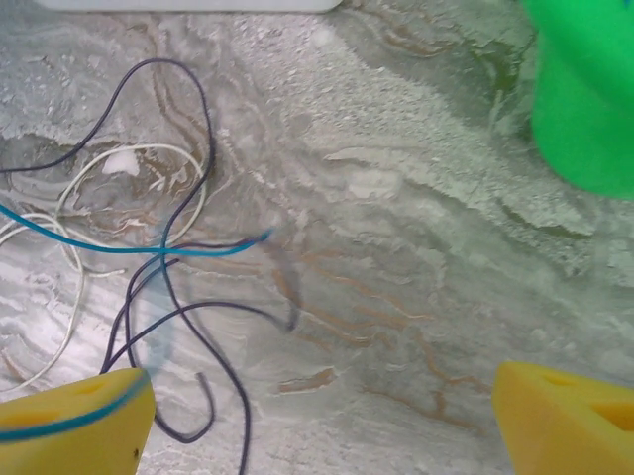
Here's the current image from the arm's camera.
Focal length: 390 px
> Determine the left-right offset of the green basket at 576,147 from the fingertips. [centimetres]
9.0 cm to the right.
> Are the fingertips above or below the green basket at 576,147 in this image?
Below.
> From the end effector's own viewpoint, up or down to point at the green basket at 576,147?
Up.
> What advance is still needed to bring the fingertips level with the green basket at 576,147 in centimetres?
6.6 cm.
